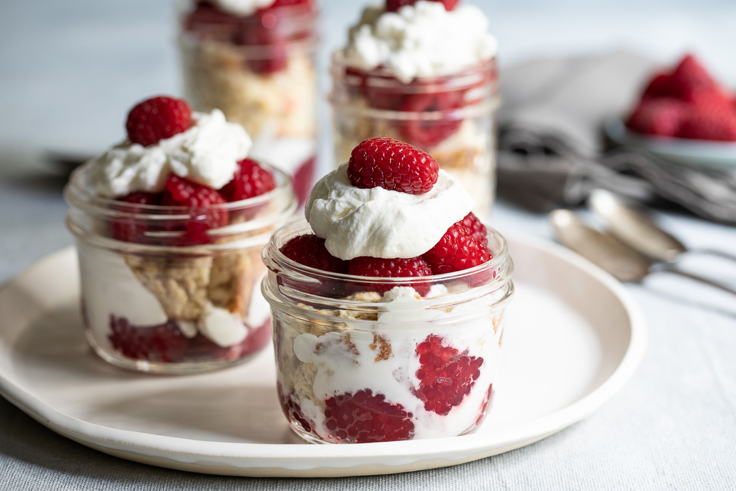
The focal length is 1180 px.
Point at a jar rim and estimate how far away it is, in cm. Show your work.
Pixel: (321, 275)
Endpoints: (264, 262), (511, 273)
Size in the image = sqrt((511 - 264)^2 + (273 - 262)^2) = 247 px
Actual size ≈ 7.1 cm
Depth = focal length * actual size / size in the image = 1180 * 7.1 / 247 = 33.9 cm
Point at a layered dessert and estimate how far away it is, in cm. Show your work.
Pixel: (386, 303)
Endpoints: (380, 439), (395, 141)
Size in the image = sqrt((395 - 380)^2 + (439 - 141)^2) = 298 px
Actual size ≈ 8.3 cm
Depth = focal length * actual size / size in the image = 1180 * 8.3 / 298 = 32.9 cm
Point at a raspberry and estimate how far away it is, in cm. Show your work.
Pixel: (366, 418)
Endpoints: (325, 411), (413, 425)
Size in the image = sqrt((413 - 325)^2 + (425 - 411)^2) = 89 px
Actual size ≈ 2.5 cm
Depth = focal length * actual size / size in the image = 1180 * 2.5 / 89 = 33.1 cm
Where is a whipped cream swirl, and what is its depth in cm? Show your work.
Pixel: (382, 216)
Endpoints: (307, 218), (469, 210)
Size in the image = sqrt((469 - 307)^2 + (218 - 210)^2) = 162 px
Actual size ≈ 4.5 cm
Depth = focal length * actual size / size in the image = 1180 * 4.5 / 162 = 32.8 cm
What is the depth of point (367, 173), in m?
0.33
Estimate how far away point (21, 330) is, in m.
0.41
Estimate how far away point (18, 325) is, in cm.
41.2
